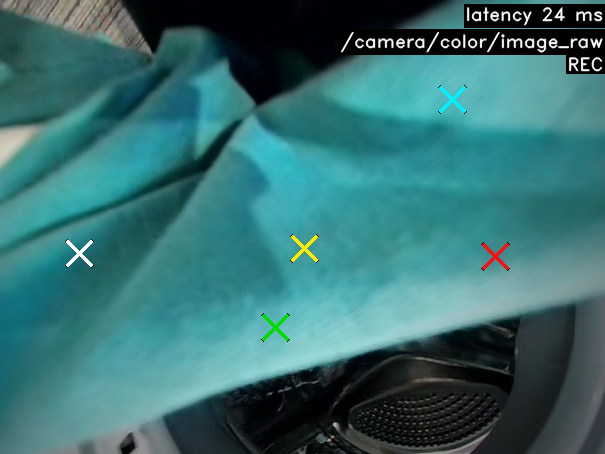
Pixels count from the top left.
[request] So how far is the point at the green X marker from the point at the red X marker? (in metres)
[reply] roughly 0.041m
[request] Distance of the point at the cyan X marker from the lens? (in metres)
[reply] roughly 0.054m
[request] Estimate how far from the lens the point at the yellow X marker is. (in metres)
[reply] roughly 0.058m
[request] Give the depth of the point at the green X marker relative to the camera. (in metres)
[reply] roughly 0.057m
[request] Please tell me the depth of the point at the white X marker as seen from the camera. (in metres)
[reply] roughly 0.071m
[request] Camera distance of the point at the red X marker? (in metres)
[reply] roughly 0.050m
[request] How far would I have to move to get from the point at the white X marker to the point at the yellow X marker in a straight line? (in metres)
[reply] roughly 0.055m
